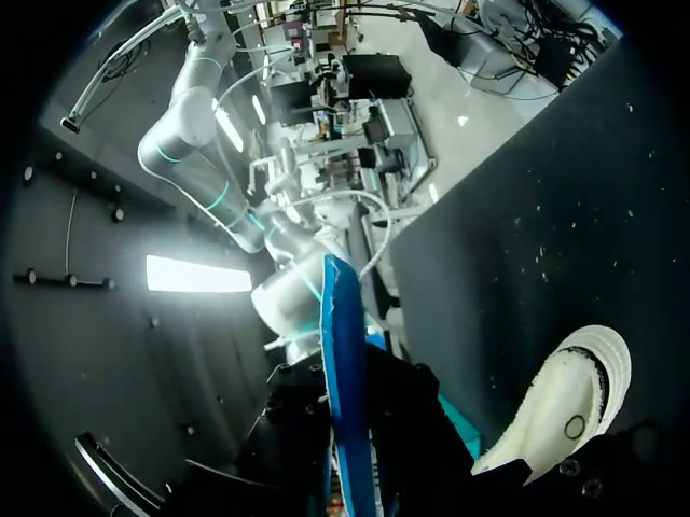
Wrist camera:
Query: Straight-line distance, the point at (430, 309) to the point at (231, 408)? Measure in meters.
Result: 4.000 m.
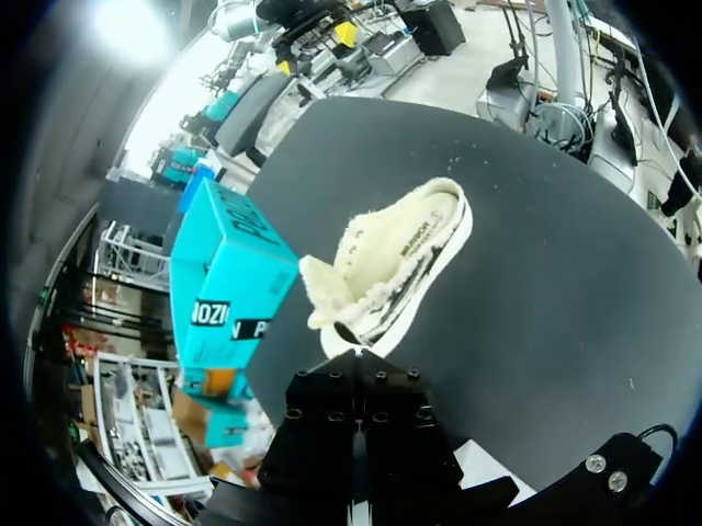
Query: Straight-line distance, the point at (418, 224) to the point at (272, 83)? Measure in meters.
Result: 1.529 m.
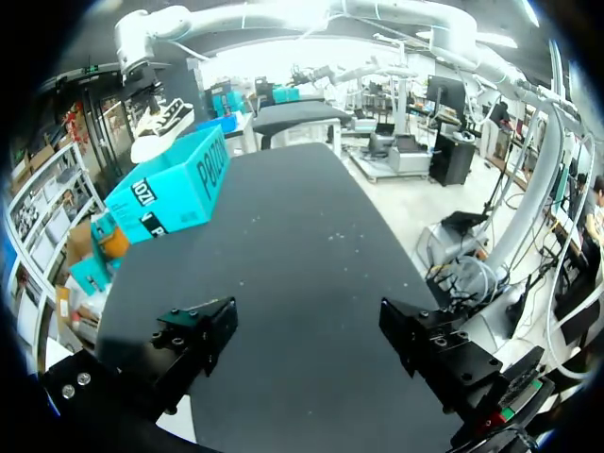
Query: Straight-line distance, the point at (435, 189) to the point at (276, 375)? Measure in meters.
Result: 2.170 m.
